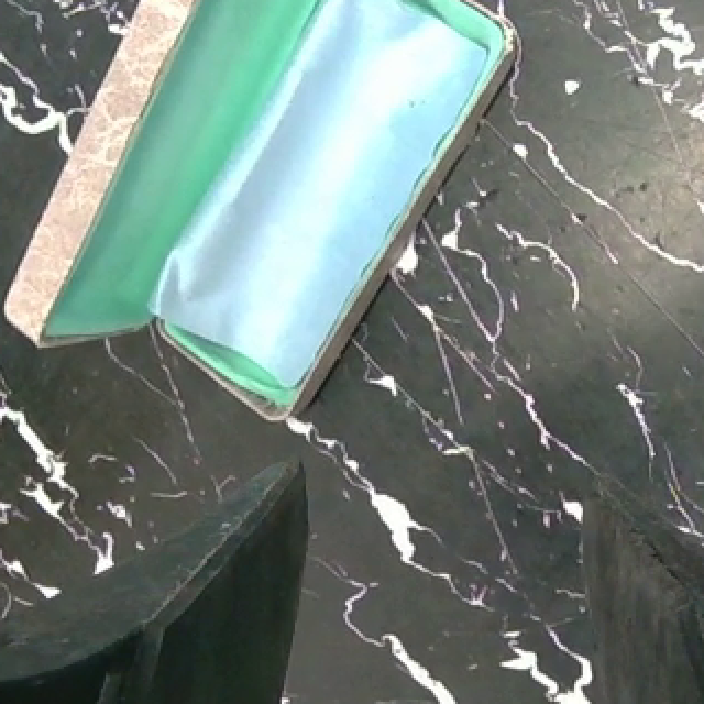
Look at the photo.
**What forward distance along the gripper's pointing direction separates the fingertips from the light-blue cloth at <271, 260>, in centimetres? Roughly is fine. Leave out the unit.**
15

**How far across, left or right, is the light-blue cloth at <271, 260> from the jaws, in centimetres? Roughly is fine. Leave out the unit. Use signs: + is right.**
-6

